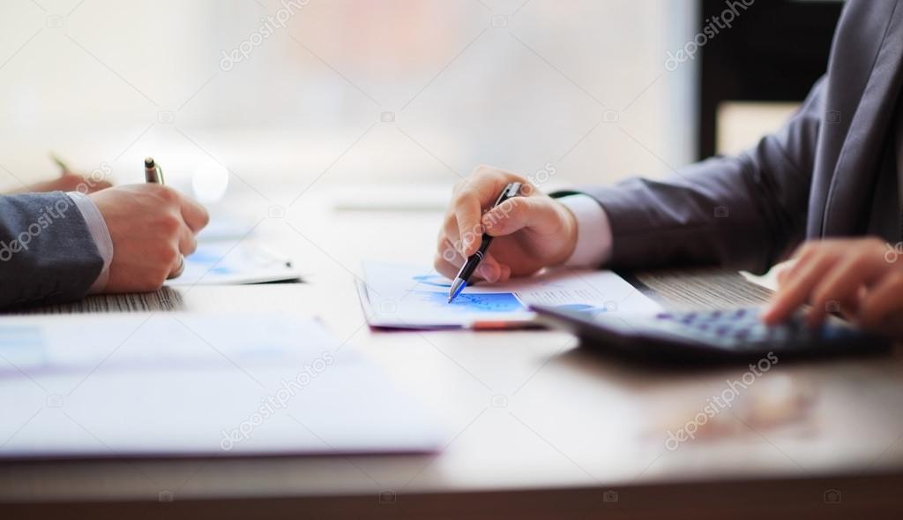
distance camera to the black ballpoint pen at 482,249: 1.08 metres.
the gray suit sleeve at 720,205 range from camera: 1.21 metres.
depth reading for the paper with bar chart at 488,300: 1.04 metres.
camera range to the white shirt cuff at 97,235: 1.06 metres.
